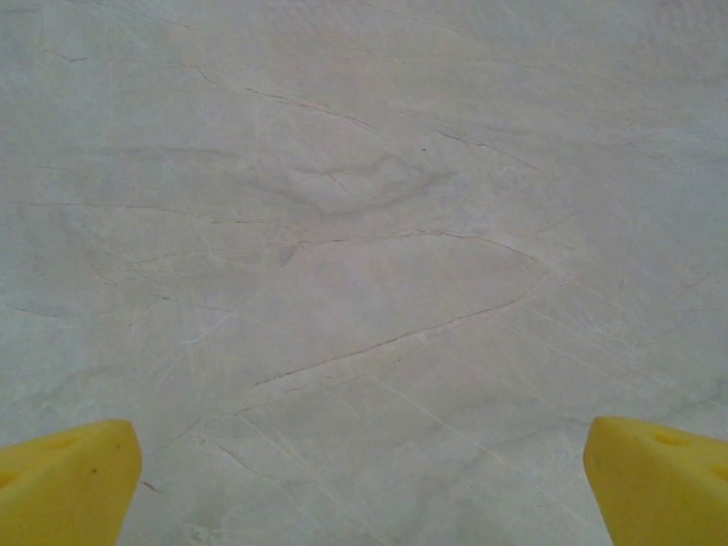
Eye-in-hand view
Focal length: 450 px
The spot at (181, 337) and the spot at (700, 176): which of them is farther from the lens?
spot at (700, 176)

So how far away from us is the spot at (65, 315) in this picture, in cm? Round it. Digits only.
15

What depth would a depth sensor at the camera report for the spot at (66, 304), in cm? Round it. Digits only.
16

If you stretched a string from the spot at (700, 176) straight to the spot at (65, 315), how long would it be, in cm? Round it. Digits only.
28

